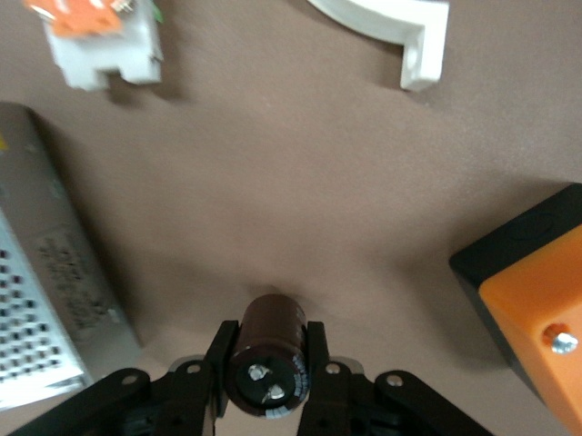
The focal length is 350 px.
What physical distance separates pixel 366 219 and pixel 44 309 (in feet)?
0.439

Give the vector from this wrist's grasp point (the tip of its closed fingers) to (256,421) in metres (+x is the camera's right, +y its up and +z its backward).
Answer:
(-0.009, -0.044, -0.022)

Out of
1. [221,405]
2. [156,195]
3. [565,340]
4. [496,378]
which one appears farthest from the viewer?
[496,378]

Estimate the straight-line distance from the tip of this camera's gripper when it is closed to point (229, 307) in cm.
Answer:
3.0

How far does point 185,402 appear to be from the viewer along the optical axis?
0.305 feet

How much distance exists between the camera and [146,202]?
15.8cm

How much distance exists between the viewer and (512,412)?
0.609 ft

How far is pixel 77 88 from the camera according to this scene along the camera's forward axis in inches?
5.76

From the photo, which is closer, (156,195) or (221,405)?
(221,405)

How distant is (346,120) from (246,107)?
1.68 inches

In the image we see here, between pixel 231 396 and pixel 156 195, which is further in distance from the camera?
pixel 156 195

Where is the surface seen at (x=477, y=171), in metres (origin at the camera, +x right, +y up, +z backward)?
(0.081, 0.022, -0.155)

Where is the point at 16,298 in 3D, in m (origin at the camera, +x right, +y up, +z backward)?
(-0.102, -0.028, -0.129)

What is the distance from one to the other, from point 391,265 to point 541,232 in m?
0.061

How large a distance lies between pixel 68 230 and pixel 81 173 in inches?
1.01

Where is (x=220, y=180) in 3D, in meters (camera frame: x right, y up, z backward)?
(-0.032, 0.018, -0.156)

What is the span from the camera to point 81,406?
9.7cm

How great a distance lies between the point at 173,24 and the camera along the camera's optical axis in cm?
14.0

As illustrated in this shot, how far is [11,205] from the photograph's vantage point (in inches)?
4.94

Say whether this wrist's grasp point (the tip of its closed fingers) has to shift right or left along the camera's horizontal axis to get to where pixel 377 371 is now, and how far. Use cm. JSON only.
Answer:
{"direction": "right", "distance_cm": 5.3}

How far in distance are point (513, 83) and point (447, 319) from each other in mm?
110

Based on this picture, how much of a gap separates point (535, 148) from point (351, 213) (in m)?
0.085

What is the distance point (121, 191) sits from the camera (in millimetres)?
156

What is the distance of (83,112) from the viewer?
0.149 m

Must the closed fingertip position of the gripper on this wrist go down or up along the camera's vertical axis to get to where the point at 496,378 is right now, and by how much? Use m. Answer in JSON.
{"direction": "down", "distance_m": 0.019}

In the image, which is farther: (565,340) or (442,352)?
(442,352)

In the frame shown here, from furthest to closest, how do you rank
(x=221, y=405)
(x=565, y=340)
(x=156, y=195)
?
(x=156, y=195), (x=221, y=405), (x=565, y=340)
